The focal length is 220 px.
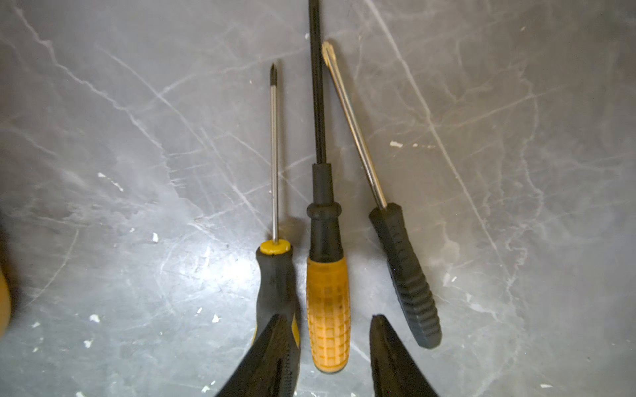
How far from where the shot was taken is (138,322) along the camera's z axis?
0.12 metres

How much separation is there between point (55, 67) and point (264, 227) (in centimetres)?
10.7

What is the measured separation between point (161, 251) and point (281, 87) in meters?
0.10

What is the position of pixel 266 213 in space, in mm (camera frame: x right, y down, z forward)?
(-27, 7, 113)

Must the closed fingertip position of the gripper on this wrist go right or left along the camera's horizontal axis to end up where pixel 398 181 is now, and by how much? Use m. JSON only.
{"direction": "right", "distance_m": 0.039}

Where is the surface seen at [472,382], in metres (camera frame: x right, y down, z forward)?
(0.100, 0.112, 0.146)

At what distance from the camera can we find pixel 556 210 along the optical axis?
119mm

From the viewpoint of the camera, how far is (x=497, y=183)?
11.4cm

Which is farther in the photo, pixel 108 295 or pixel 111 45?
pixel 108 295

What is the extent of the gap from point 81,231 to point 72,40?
0.08 m

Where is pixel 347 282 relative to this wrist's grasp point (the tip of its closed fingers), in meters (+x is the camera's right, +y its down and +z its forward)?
(0.013, -0.013, 0.013)

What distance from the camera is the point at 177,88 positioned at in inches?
3.84

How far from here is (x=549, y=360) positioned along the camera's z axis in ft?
0.47

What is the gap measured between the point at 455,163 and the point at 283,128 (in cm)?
8.6

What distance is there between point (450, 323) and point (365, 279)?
61 millimetres

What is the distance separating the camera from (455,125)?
0.11 meters

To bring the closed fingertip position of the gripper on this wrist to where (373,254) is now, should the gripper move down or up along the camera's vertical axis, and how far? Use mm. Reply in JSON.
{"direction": "up", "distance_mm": 23}

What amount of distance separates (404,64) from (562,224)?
0.12 metres

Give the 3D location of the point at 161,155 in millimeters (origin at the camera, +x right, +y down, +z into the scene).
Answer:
(-74, -19, 104)

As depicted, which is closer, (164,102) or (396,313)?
(164,102)

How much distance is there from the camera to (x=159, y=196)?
0.355 ft

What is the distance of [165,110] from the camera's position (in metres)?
0.10

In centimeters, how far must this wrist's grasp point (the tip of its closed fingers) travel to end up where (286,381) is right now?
3.5

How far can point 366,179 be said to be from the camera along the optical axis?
111 millimetres
